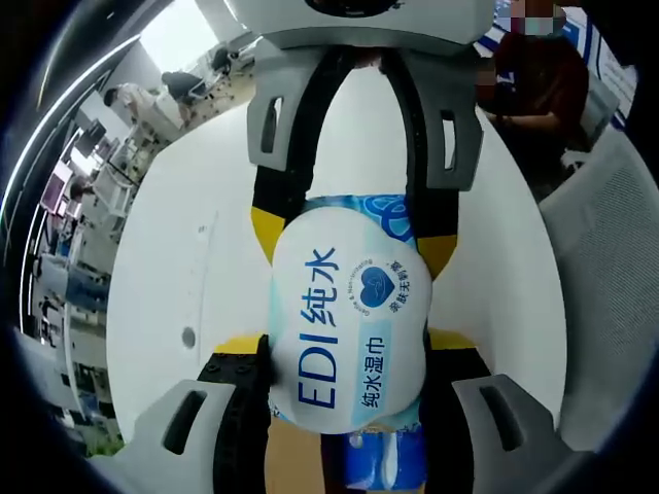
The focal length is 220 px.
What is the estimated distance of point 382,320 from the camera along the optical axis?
8.2cm

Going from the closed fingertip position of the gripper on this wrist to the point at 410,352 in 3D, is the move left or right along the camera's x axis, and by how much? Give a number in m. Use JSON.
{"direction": "right", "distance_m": 0.031}

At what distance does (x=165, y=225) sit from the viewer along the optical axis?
425 mm

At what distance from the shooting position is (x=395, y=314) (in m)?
0.08

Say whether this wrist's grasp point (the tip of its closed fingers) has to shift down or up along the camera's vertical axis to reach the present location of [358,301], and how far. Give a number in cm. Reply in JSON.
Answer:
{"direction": "up", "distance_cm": 2.5}

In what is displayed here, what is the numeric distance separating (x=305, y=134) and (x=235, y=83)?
4.08m

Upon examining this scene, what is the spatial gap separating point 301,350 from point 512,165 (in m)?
0.40

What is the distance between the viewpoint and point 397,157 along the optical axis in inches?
12.80

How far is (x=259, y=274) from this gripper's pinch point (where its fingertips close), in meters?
0.21

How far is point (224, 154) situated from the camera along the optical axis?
459 millimetres

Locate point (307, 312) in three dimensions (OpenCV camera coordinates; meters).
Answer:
(-0.014, 0.032, 0.090)

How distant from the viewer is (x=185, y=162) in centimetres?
52.2

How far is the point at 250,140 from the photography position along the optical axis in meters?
0.09

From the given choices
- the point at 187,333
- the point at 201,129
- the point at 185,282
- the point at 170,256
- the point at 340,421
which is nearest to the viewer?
the point at 340,421

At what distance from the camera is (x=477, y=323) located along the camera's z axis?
207 mm

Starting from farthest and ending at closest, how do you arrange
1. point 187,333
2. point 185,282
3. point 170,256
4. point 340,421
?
point 170,256
point 185,282
point 187,333
point 340,421

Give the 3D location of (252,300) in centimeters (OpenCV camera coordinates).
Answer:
(-12.4, 8.8, 28.8)

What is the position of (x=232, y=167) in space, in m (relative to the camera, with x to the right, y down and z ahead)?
(-0.237, -0.158, 0.427)

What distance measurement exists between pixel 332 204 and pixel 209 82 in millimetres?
3512

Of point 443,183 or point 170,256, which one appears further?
point 170,256

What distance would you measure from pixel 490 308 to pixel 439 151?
23.1 cm

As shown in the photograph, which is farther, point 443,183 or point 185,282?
point 185,282

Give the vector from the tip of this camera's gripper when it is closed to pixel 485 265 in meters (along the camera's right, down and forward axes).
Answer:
(0.188, -0.017, 0.106)

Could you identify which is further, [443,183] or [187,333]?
[187,333]

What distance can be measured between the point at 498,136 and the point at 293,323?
44.7 centimetres

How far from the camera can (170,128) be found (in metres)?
2.15

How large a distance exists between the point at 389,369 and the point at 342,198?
0.08m
